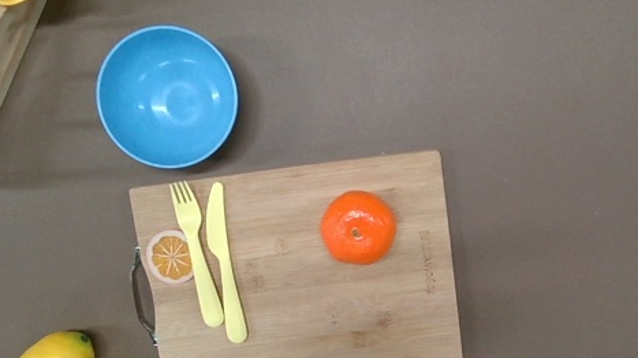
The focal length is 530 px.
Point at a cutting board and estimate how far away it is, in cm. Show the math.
Position in the image: (327, 320)
Edges: (152, 293), (451, 257)
Apparent size = √((451 - 152)² + (293 - 257)²) = 301 px
True size ≈ 32.3 cm
Distance from the camera = focal length · true size / apparent size = 530 · 32.3 / 301 = 56.9 cm
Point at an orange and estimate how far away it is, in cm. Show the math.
Position in the image: (359, 226)
Edges: (323, 216), (393, 239)
Apparent size = √((393 - 323)² + (239 - 216)²) = 74 px
True size ≈ 7.2 cm
Distance from the camera = focal length · true size / apparent size = 530 · 7.2 / 74 = 51.6 cm
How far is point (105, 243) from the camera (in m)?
0.575
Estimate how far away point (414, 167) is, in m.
0.558
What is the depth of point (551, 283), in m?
0.589
